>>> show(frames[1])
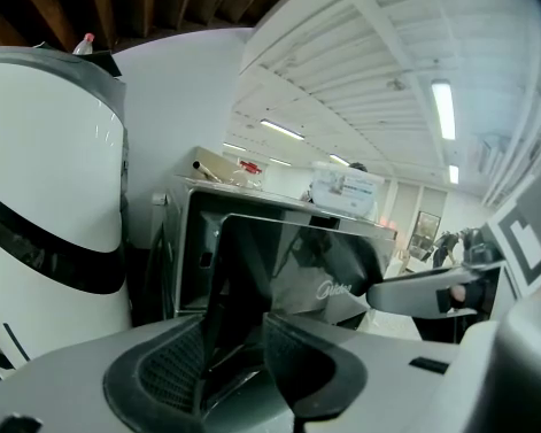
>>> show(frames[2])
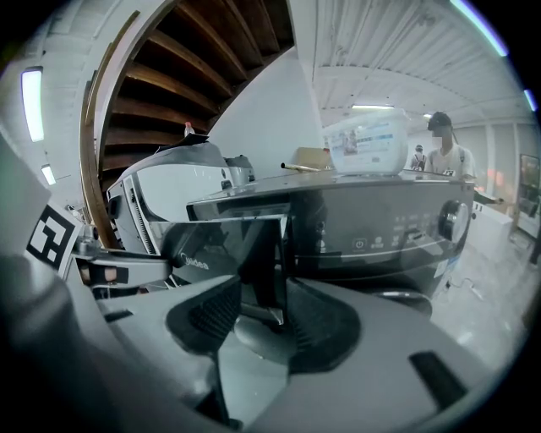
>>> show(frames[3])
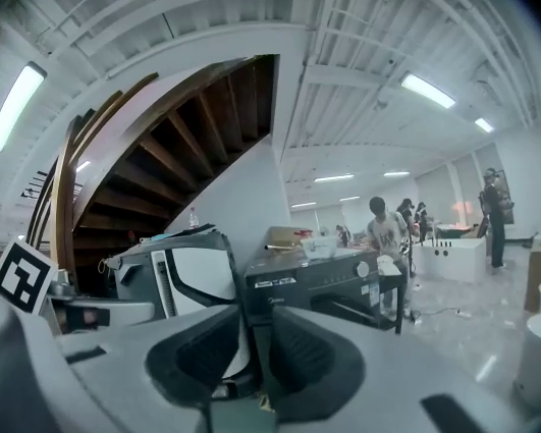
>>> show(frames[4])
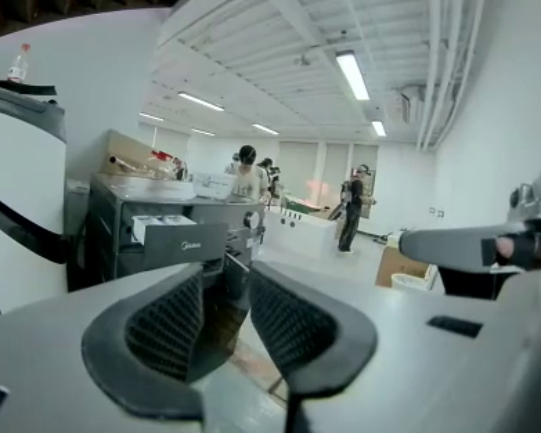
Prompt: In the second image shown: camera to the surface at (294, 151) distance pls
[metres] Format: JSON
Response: {"value_m": 1.394}

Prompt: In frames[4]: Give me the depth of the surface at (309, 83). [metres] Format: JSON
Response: {"value_m": 2.943}

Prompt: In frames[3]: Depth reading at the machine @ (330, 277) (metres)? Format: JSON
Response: {"value_m": 0.565}

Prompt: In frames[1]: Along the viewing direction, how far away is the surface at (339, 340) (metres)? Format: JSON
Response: {"value_m": 0.070}

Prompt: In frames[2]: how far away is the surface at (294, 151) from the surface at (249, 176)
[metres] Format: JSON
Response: {"value_m": 0.654}

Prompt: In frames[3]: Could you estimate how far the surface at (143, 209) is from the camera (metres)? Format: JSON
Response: {"value_m": 1.292}

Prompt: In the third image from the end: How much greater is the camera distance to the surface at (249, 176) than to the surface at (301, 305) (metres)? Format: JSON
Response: {"value_m": 1.126}

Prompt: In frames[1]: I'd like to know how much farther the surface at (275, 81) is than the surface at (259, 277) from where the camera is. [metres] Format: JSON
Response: {"value_m": 2.207}

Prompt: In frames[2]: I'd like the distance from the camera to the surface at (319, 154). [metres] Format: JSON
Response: {"value_m": 1.206}

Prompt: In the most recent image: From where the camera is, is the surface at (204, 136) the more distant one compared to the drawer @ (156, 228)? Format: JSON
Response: {"value": true}

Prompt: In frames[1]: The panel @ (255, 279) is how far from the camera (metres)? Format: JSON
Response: {"value_m": 0.106}

